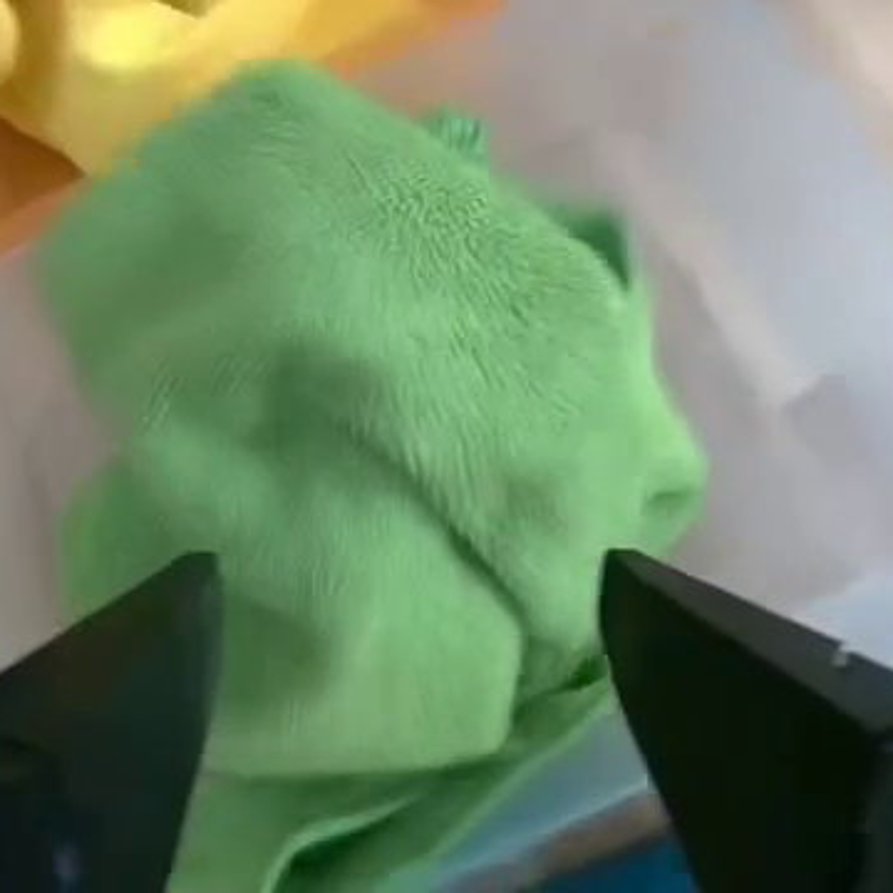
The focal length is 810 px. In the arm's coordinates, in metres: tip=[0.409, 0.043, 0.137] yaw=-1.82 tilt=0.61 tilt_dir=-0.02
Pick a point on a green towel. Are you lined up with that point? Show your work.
Green towel: pixel (368, 447)
Where the gripper would land if lowered vertically: (434, 603)
Offset right in the image ~ -0.011 m
Offset up in the image ~ 0.027 m
Image right, in the arm's axes = (cos(yaw), sin(yaw)) = (cos(-1.82), sin(-1.82)) = (-0.247, -0.969)
Image up, in the arm's axes = (-sin(yaw), cos(yaw)) = (0.969, -0.247)
Move = offset right * image right + offset up * image up = -0.011 * (-0.247, -0.969) + 0.027 * (0.969, -0.247) = (0.029, 0.004) m
Goal = tip + move = (0.409, 0.043) + (0.029, 0.004) = (0.438, 0.047) m
Distance to move = sqrt(0.029**2 + 0.004**2) = 0.029 m
Lined up (within 0.02 m)? 0.029 >= 0.02, so no
